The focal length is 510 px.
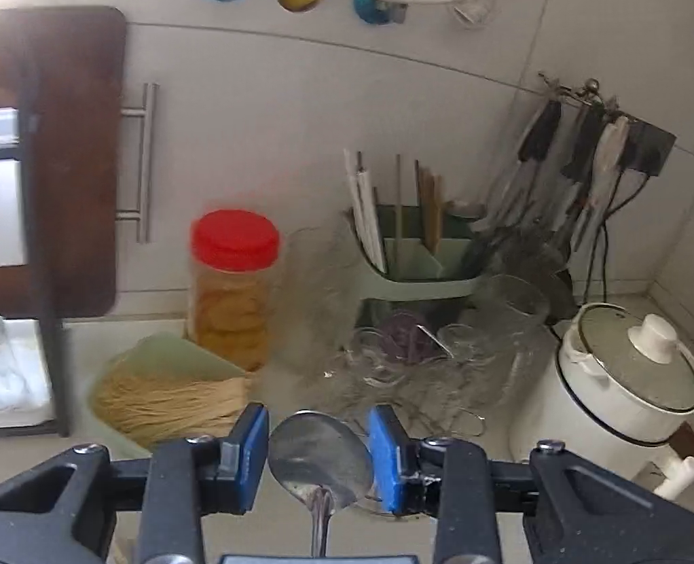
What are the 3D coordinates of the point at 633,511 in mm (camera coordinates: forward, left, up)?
(73, -51, -40)

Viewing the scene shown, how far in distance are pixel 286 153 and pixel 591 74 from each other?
450mm

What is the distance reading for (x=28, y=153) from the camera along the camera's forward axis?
280mm

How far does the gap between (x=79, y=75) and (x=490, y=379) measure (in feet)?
1.647

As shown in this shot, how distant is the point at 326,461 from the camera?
0.149 meters

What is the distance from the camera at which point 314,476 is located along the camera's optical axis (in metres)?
0.147

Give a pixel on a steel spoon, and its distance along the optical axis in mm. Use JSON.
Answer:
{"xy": [321, 464], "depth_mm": 149}

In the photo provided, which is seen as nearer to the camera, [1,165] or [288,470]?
[288,470]

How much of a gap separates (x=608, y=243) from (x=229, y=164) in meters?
0.704

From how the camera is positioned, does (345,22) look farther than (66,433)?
Yes

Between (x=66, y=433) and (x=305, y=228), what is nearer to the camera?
(x=66, y=433)

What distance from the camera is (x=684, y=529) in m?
0.060

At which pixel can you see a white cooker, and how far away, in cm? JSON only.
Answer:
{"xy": [620, 388], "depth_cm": 42.0}

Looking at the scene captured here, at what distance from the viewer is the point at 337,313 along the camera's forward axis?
1.730 feet

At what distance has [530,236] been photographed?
25.78 inches

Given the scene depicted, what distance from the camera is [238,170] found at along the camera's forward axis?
0.524 m

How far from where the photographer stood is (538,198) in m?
0.625

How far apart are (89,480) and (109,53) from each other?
421 millimetres

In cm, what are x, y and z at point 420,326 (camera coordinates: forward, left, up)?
(48.8, -7.1, -4.2)
